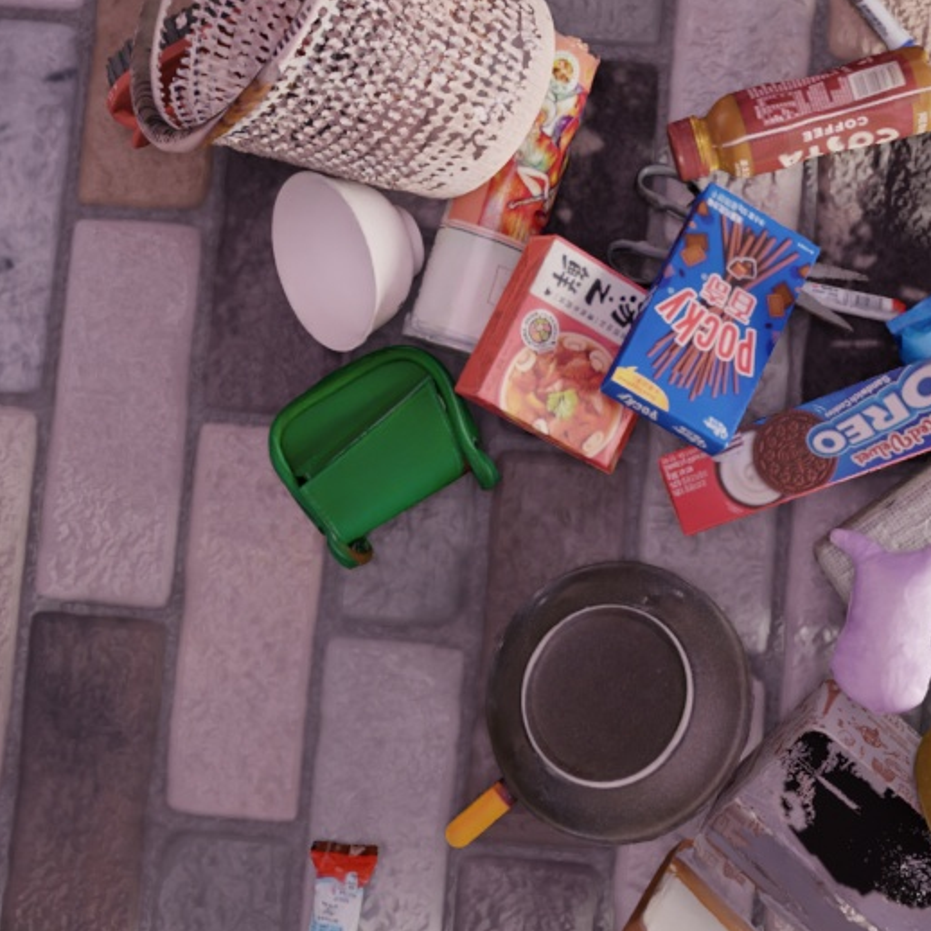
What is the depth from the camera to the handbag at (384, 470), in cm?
107.3
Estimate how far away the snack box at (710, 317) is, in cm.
103.4
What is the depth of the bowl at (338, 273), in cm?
107.4
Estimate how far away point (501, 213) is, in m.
1.04
